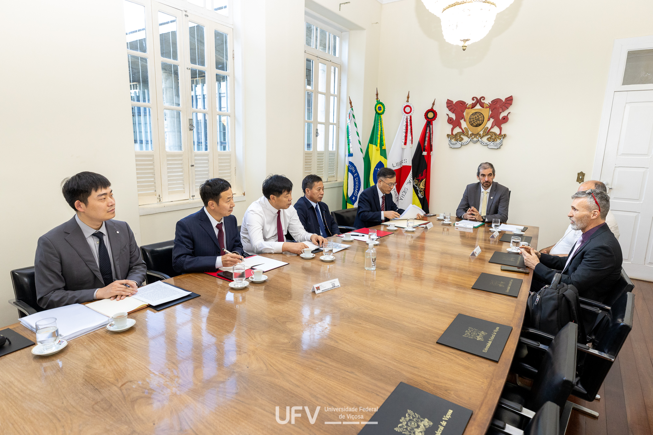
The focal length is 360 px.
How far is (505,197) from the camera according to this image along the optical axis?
423 centimetres

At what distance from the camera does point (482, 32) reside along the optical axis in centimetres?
306

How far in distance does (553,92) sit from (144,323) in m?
5.35

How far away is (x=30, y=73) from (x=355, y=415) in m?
2.88

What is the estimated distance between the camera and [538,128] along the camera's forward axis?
4824 millimetres

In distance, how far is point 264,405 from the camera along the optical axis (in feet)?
3.38

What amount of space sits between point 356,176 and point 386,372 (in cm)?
463

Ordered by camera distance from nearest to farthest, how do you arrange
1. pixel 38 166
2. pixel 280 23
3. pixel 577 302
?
pixel 577 302
pixel 38 166
pixel 280 23

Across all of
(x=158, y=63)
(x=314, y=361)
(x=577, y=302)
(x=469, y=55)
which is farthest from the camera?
(x=469, y=55)

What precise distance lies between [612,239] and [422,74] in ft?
13.7

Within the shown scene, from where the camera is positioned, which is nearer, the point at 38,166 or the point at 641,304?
the point at 38,166

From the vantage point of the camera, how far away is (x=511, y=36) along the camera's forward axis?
4.85 metres

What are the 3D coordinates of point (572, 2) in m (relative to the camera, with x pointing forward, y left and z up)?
(4.46, -3.09, 2.70)

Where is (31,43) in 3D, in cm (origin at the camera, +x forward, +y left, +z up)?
(235, 194, 115)

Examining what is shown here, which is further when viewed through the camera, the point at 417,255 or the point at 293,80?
the point at 293,80

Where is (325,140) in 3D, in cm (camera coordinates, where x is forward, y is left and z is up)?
(566, 2, 122)

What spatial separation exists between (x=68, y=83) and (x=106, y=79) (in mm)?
270

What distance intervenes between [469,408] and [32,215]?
291cm

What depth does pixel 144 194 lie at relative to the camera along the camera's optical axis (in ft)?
11.3

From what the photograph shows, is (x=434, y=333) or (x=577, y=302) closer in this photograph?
(x=434, y=333)

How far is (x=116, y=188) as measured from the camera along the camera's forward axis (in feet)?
9.50

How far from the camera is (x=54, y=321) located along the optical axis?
129cm

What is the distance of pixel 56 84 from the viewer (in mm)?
2490
